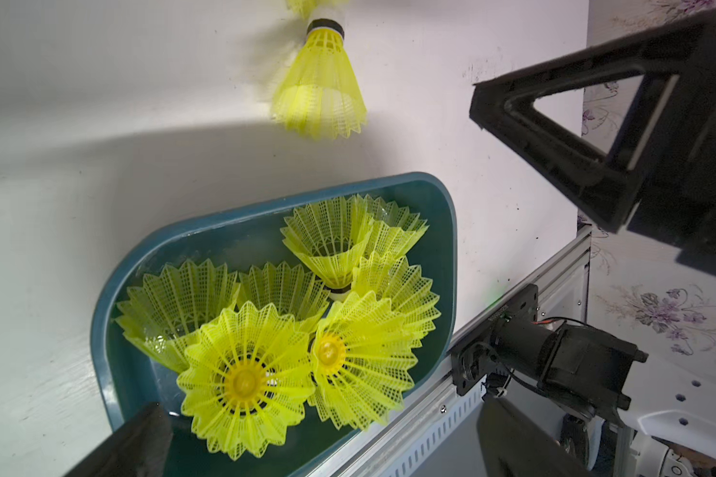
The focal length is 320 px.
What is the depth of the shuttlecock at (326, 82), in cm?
20.1
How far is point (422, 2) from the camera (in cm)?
28.3
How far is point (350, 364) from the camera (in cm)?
21.0
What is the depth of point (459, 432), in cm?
44.3
